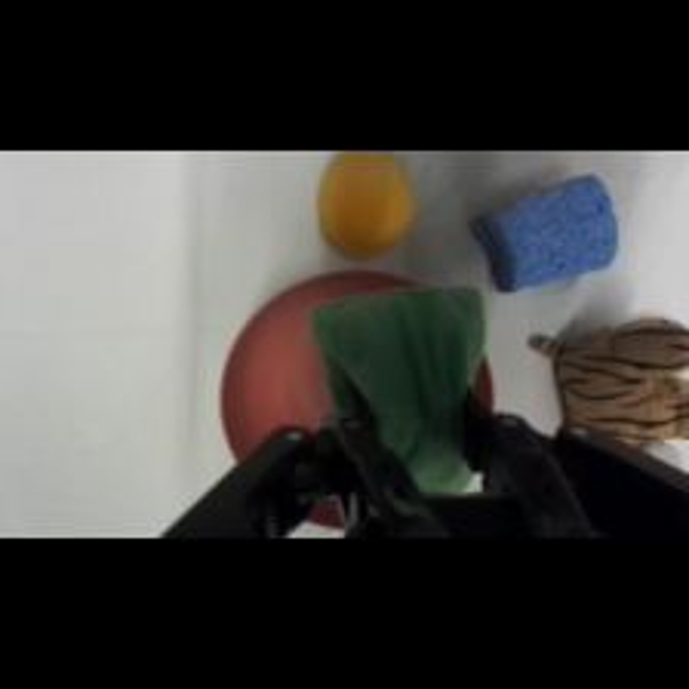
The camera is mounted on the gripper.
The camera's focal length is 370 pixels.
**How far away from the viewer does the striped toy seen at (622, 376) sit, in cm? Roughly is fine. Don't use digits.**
Twenty-four centimetres

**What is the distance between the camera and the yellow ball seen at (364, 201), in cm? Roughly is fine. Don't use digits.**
Twenty-two centimetres

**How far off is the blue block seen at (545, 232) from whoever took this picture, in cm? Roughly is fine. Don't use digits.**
Twenty-four centimetres

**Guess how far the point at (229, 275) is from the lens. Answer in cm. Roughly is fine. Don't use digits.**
Twenty-nine centimetres

